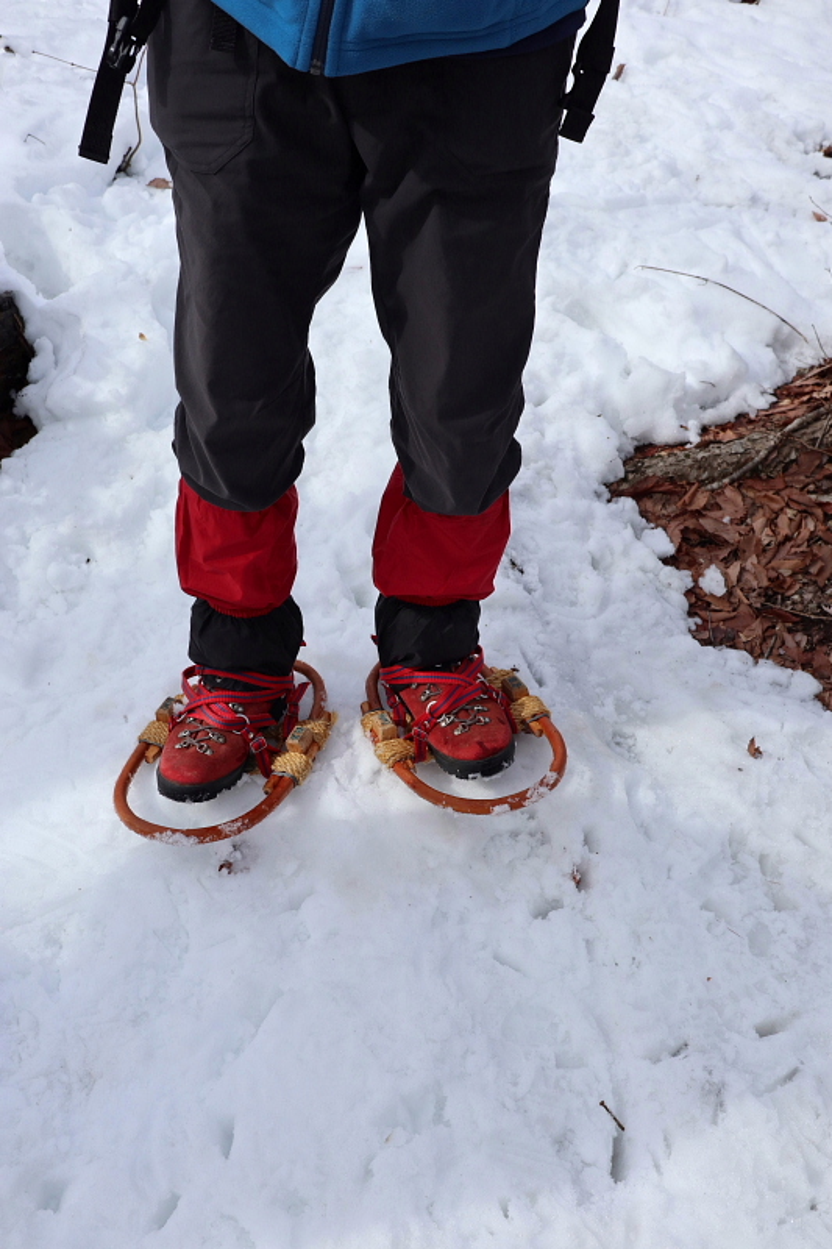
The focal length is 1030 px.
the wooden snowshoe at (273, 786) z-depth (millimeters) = 1261
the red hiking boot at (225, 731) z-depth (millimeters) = 1276
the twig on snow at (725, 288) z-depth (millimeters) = 1917
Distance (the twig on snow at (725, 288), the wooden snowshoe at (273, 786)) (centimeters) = 130
